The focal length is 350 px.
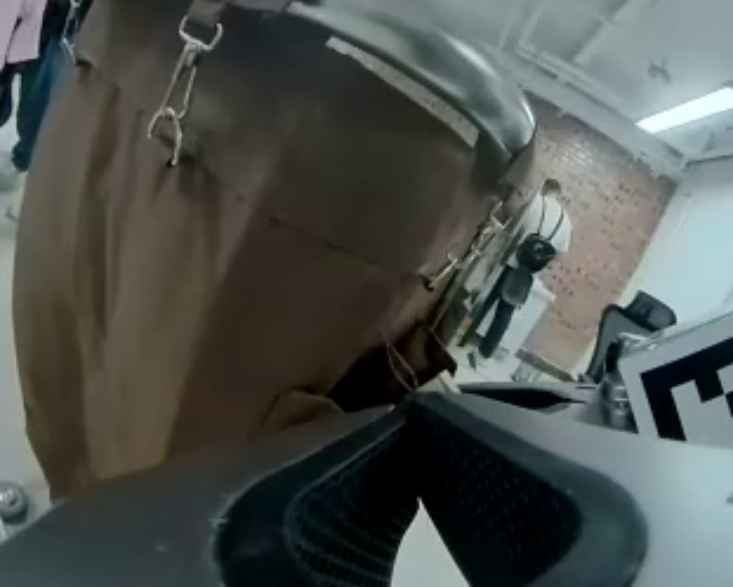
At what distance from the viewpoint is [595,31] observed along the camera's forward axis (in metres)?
1.907

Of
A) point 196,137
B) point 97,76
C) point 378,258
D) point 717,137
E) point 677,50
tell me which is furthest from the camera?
point 717,137

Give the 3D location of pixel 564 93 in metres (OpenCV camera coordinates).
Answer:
(1.872, -1.819, 2.669)

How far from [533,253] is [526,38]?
1.880m

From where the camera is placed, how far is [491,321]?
2694 mm

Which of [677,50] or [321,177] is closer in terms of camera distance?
[321,177]

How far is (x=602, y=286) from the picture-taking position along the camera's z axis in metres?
3.161

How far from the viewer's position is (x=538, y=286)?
110.41 inches

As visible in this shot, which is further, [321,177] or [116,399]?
[116,399]

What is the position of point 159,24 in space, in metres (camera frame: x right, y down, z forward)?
(-0.105, -0.122, 0.127)

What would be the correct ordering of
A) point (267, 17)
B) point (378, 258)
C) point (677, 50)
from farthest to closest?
1. point (677, 50)
2. point (378, 258)
3. point (267, 17)

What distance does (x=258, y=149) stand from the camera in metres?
0.118

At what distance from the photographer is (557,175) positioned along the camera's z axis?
9.617 feet

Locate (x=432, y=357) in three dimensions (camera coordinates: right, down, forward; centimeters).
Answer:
(6.7, 6.7, 36.9)

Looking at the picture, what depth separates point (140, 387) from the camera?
18.5 cm

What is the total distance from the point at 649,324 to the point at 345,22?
215.6cm

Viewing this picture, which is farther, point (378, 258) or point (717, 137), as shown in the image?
point (717, 137)

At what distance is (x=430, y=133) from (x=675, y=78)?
332.6 cm

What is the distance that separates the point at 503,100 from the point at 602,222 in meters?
3.685

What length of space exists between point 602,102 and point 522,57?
2.896 feet

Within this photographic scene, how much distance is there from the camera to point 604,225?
2993 mm

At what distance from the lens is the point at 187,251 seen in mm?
143

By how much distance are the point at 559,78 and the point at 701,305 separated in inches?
91.27
